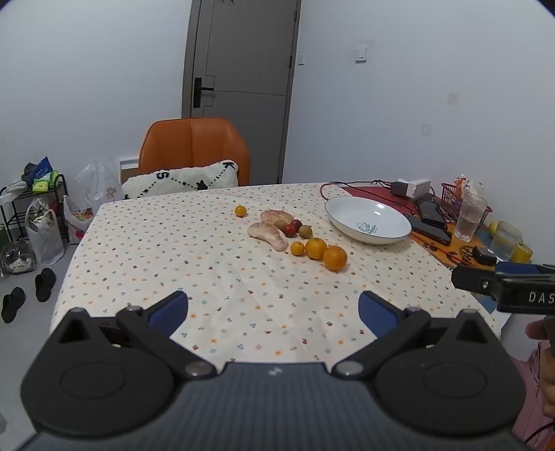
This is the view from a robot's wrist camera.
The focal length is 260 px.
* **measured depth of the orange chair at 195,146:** 1.043 metres
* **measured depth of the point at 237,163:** 1.074 metres
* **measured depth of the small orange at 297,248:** 0.454 metres
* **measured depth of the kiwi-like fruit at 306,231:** 0.508 metres
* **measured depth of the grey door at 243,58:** 1.667 metres
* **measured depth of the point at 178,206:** 0.589 metres
